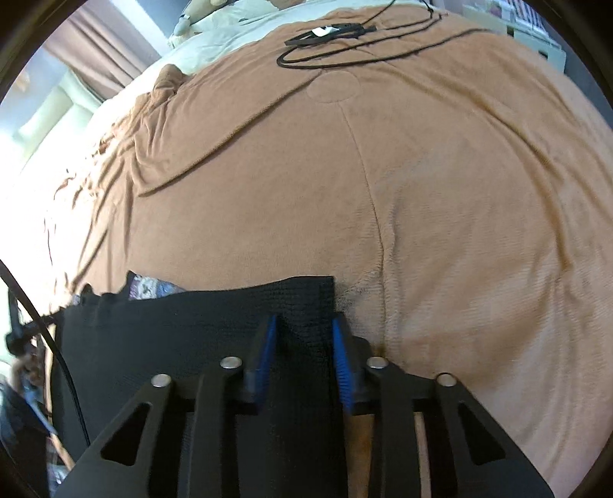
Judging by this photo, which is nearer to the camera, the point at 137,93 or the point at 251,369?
the point at 251,369

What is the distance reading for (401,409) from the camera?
54 mm

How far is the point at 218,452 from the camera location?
4.0cm

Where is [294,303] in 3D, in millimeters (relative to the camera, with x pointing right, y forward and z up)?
(-5, 127, -25)

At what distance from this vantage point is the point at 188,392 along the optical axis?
6.3cm

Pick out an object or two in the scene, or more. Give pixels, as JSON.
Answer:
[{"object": "coiled black cable", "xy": [345, 34]}]

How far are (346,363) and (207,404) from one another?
0.158 ft

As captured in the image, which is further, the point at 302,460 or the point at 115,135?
the point at 115,135

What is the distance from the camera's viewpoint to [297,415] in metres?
0.106

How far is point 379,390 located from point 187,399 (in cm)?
6.0

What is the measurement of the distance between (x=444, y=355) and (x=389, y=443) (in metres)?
0.087

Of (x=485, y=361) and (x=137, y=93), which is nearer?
(x=485, y=361)

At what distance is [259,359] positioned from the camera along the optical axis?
3.15 inches

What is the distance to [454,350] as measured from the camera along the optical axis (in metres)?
0.108

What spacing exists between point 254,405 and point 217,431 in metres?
0.017

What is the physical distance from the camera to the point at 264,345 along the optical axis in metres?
0.091

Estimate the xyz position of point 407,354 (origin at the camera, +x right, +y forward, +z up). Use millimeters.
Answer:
(57, 118, -55)

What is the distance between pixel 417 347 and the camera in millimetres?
117
